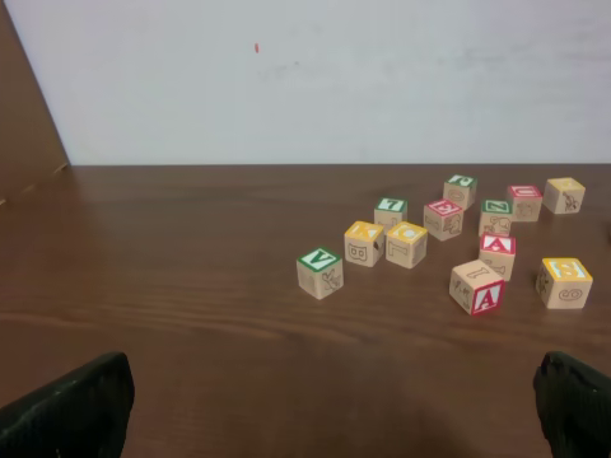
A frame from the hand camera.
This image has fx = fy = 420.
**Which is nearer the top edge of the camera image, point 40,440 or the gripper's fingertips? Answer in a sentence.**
The gripper's fingertips are closer to the top edge than point 40,440.

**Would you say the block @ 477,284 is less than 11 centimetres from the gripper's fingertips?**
No.

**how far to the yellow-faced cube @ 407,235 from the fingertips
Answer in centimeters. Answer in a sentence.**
The gap between the jaw tips and the yellow-faced cube @ 407,235 is about 30.2 centimetres.

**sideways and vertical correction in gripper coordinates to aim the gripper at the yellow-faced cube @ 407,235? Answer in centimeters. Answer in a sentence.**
The alignment correction needed for the yellow-faced cube @ 407,235 in the tool frame is 7.3 centimetres right and 10.3 centimetres down.

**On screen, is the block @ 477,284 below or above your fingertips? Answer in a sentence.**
In the picture, the block @ 477,284 is above the fingertips.

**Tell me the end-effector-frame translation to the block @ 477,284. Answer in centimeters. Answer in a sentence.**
The fingertips will meet the block @ 477,284 after a gripper-frame move of 11.6 centimetres right, 10.8 centimetres down and 20.1 centimetres forward.

